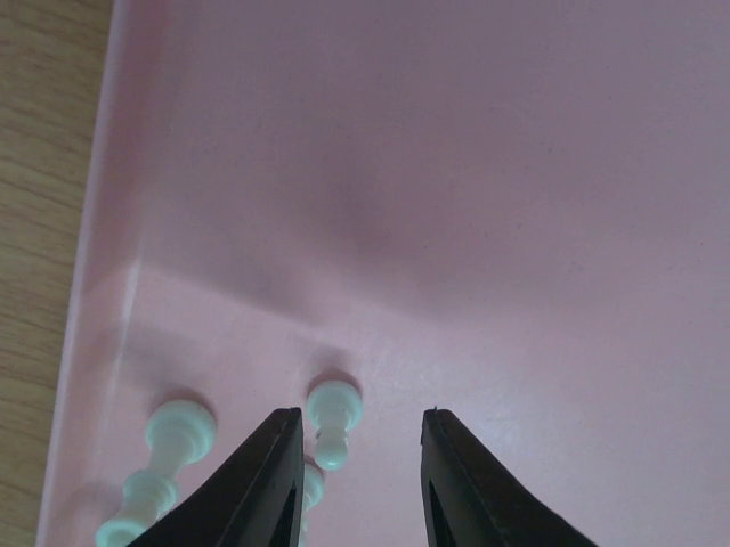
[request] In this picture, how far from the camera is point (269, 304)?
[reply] 12 cm from the camera.
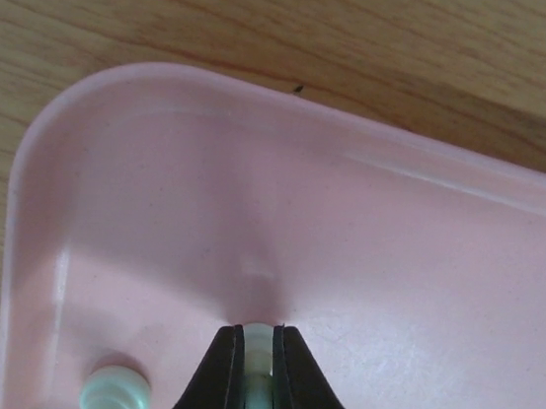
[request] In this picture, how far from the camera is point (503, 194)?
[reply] 9 cm from the camera.
